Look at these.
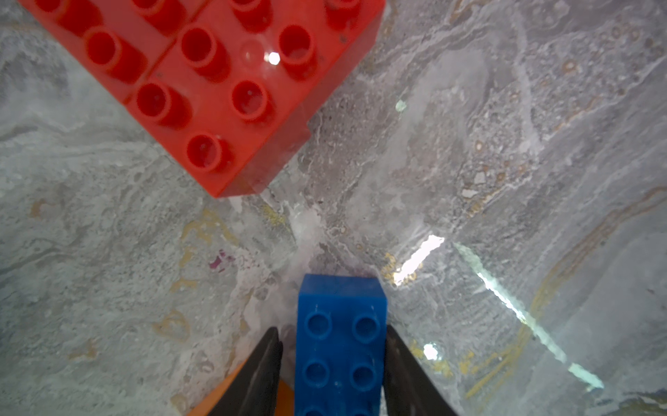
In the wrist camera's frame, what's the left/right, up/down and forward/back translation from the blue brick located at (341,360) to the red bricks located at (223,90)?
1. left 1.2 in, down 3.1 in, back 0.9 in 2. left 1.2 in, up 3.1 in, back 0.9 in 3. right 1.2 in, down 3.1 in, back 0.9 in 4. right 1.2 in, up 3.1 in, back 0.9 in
2

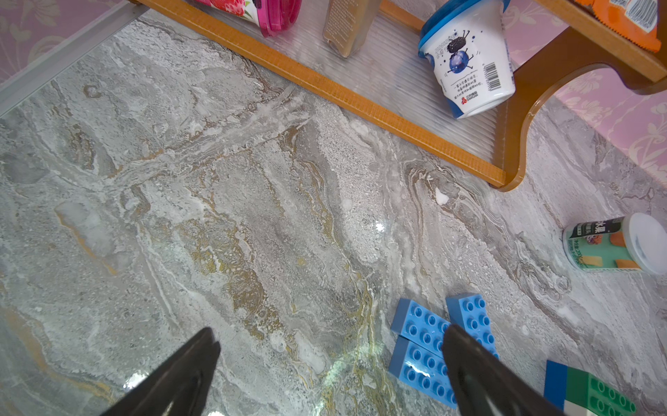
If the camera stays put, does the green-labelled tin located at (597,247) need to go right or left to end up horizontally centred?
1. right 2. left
2

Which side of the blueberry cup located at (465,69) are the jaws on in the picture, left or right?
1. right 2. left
2

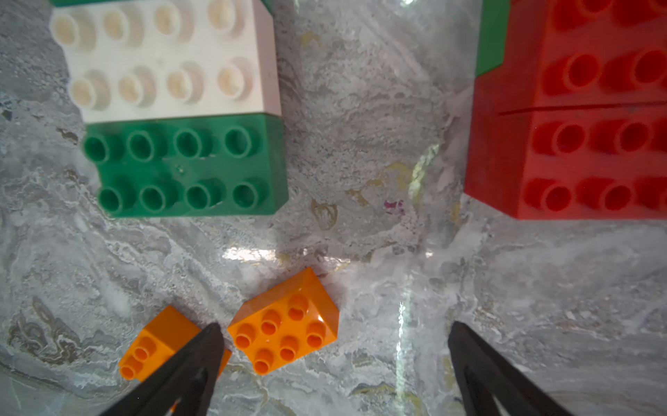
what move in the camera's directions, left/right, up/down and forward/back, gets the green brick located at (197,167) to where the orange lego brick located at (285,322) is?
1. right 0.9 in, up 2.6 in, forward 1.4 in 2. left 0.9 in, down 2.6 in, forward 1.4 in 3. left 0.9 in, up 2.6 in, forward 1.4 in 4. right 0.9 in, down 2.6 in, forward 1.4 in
4

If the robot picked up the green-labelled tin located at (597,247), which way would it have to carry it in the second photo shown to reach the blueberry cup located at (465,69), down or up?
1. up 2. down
1

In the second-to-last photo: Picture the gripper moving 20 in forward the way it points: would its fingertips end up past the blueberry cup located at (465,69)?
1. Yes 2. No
1

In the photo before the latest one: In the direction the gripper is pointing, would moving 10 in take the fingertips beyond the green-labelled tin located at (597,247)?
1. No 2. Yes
2

